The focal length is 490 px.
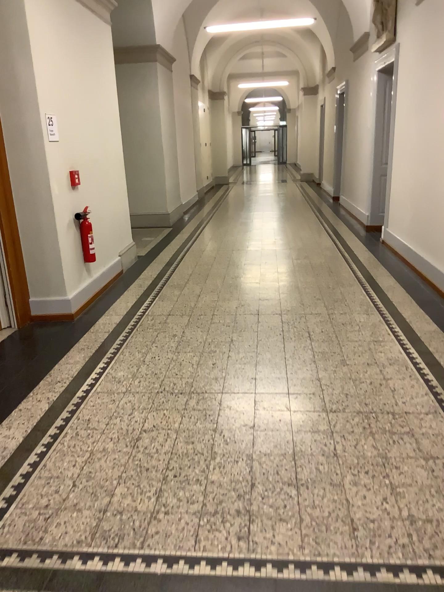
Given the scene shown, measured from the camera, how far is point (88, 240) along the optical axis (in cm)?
469

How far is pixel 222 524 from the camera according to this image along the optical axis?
1950mm

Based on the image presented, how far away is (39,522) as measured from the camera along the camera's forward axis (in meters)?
2.00

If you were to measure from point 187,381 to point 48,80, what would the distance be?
9.03ft

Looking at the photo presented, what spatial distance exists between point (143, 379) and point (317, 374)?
1.12 m

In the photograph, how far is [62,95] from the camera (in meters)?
4.43

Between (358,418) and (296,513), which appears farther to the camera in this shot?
(358,418)

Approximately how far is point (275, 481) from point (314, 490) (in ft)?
0.58

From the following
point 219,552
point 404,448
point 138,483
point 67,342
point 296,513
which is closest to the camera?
point 219,552

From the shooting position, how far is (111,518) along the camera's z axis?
201 cm

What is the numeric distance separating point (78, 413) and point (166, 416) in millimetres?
507

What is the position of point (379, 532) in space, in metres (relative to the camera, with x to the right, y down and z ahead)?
(0.61, 0.93, 1.89)

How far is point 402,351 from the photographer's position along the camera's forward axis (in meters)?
3.43

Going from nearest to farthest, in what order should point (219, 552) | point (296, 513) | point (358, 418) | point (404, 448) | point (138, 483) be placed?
1. point (219, 552)
2. point (296, 513)
3. point (138, 483)
4. point (404, 448)
5. point (358, 418)

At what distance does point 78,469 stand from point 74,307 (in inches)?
93.3

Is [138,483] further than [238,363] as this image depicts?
No

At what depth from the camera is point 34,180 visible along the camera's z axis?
4031 mm

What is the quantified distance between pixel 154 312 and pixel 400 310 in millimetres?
2130

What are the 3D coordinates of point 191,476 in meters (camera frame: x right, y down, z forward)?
(-0.13, 0.85, 2.24)

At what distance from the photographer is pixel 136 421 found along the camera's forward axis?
2721 mm

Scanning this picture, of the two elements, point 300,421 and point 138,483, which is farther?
point 300,421

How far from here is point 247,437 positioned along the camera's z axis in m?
2.53

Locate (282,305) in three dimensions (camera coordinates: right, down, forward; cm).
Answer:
(56, 14, 448)
